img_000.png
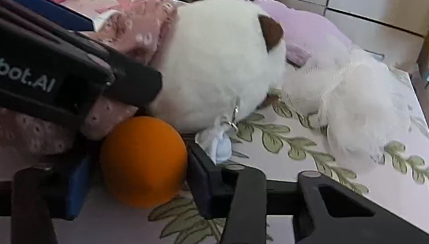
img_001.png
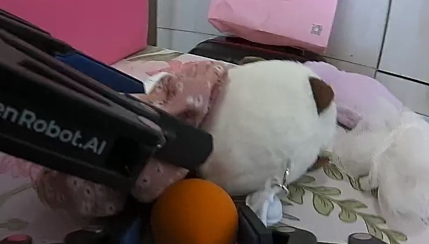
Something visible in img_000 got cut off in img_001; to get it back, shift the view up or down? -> down
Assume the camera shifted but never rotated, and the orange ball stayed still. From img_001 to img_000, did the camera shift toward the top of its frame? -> no
